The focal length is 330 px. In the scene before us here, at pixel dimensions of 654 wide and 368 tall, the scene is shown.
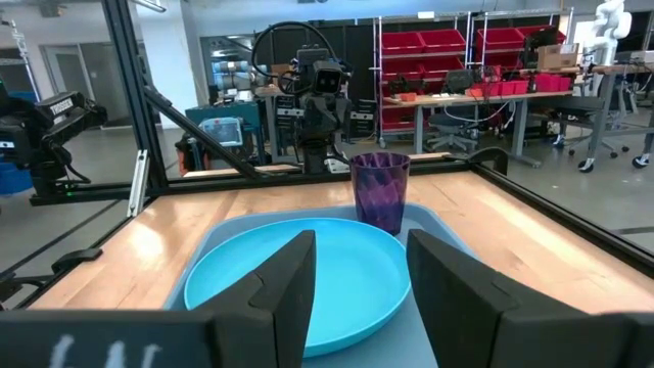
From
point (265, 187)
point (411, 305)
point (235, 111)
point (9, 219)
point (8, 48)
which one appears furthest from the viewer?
point (8, 48)

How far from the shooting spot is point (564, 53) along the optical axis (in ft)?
11.58

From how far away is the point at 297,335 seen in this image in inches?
3.02

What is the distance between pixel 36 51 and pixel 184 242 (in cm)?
562.6

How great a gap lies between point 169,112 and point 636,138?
5.49m

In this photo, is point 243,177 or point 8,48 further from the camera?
point 8,48

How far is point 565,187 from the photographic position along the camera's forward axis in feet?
9.44

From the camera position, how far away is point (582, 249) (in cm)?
42.9

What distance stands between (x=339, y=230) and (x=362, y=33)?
4.33 meters

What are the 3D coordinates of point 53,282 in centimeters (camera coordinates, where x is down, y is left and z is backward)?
(12.9, 36.6, -43.4)

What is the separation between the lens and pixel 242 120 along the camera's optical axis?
277.0 cm

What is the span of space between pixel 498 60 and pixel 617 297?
16.722 feet

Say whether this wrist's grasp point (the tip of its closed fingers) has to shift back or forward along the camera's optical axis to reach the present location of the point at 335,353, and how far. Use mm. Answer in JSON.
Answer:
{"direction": "forward", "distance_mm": 184}

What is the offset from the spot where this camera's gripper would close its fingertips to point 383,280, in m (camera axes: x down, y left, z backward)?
(0.090, -0.052, -0.267)

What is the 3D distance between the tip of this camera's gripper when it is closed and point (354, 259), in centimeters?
32.7

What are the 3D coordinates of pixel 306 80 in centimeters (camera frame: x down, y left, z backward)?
(-19.0, 4.1, -59.6)

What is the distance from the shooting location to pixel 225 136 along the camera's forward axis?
277.7 cm

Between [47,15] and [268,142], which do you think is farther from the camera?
[47,15]

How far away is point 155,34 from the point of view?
4.55 metres

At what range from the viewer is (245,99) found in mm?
2658

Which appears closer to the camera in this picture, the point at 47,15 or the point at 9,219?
the point at 9,219

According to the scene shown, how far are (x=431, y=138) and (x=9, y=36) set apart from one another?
5171mm

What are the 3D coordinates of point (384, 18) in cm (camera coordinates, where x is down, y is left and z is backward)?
(-228.8, -76.8, -450.9)

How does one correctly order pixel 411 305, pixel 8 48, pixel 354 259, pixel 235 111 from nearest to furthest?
pixel 411 305 < pixel 354 259 < pixel 235 111 < pixel 8 48

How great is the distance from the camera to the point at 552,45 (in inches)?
141.88

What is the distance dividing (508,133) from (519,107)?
699 mm

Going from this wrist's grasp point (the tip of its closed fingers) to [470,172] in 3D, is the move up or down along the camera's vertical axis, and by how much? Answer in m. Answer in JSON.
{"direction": "up", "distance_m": 0.050}
